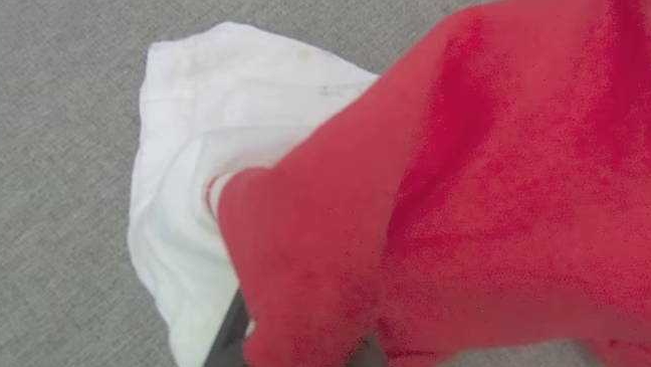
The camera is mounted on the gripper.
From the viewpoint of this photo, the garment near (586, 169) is 131 mm away.
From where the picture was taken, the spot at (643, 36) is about 156 mm away.
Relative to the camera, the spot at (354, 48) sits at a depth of 198 mm.
